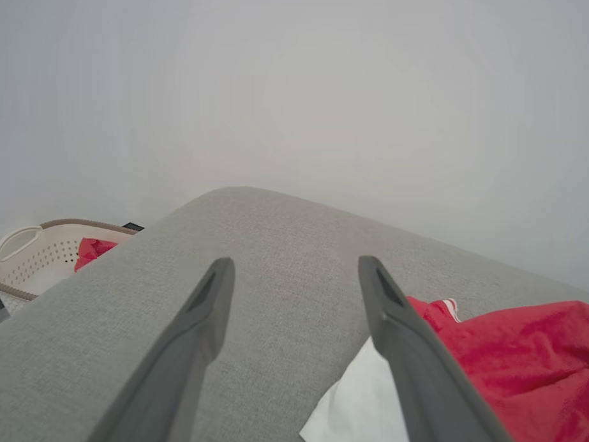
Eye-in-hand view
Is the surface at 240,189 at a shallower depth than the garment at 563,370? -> No.
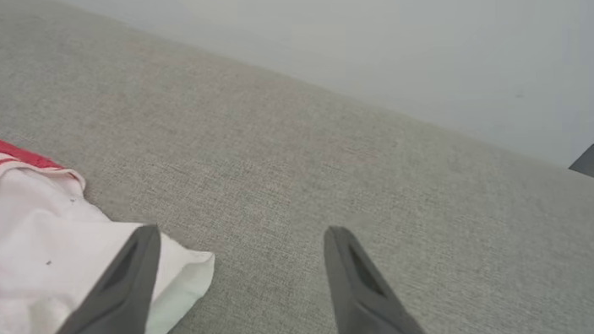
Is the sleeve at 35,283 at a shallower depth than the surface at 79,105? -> Yes.
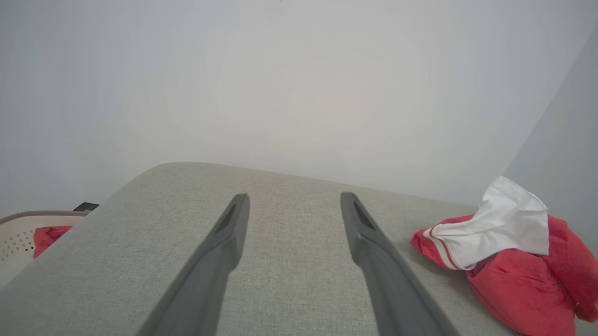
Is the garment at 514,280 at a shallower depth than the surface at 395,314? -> No.
